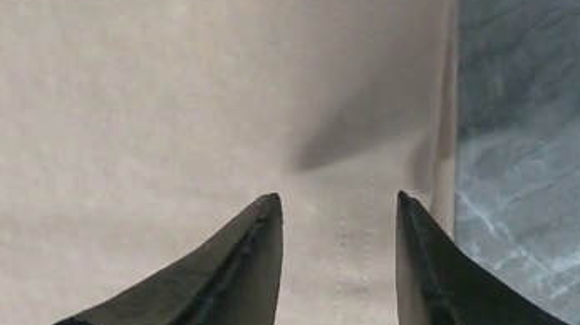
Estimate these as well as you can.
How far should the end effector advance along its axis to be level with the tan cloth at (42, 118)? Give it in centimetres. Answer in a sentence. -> In the pointing direction, the distance still to close between the jaws and the tan cloth at (42, 118) is 2.7 cm.
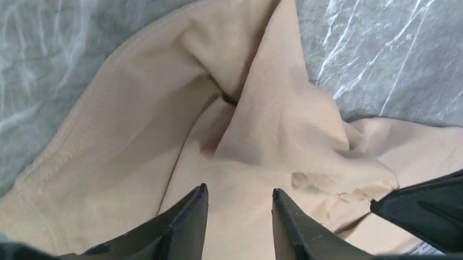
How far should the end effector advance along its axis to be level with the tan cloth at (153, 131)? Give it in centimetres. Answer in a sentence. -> In the pointing direction, the distance still to close between the jaws and the tan cloth at (153, 131) is 3.3 cm.
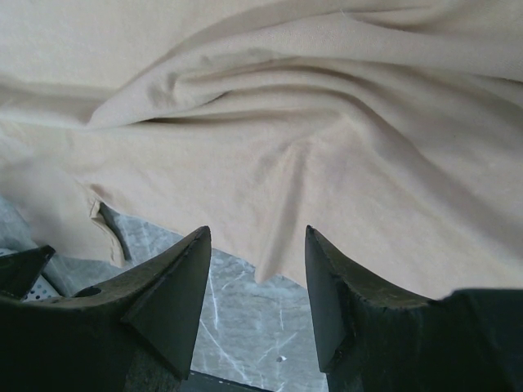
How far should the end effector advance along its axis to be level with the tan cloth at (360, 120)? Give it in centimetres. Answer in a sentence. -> In the pointing direction, the distance still to close between the jaws and the tan cloth at (360, 120) is 6.6 cm.
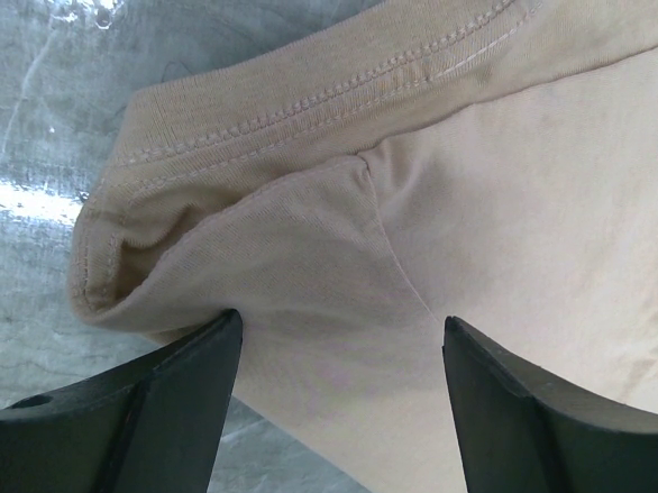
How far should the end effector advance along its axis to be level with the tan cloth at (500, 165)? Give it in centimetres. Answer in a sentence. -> In the pointing direction, the distance still to close between the jaws and the tan cloth at (500, 165) is 5.0 cm.
